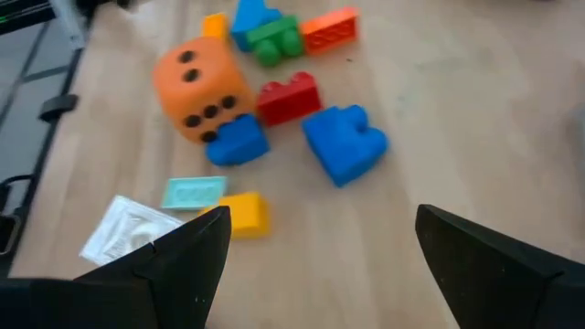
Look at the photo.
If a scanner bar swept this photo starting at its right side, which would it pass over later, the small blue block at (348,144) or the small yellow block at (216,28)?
The small yellow block.

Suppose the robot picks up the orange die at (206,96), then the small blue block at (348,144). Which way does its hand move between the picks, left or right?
Right.

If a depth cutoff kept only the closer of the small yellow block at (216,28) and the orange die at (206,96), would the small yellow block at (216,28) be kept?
No.

